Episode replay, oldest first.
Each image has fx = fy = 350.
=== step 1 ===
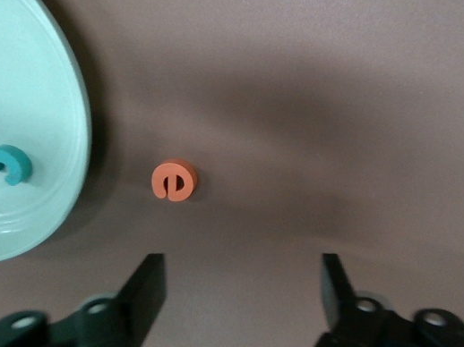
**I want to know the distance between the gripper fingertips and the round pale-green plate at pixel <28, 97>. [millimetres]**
155 mm.

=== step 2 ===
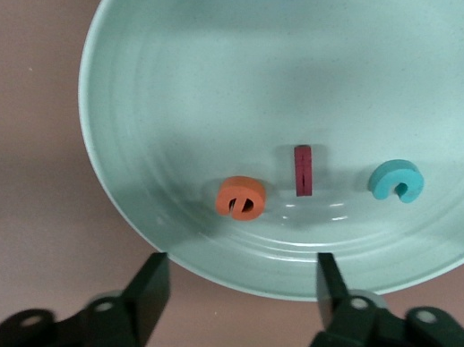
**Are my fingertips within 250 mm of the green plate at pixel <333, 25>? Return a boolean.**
True

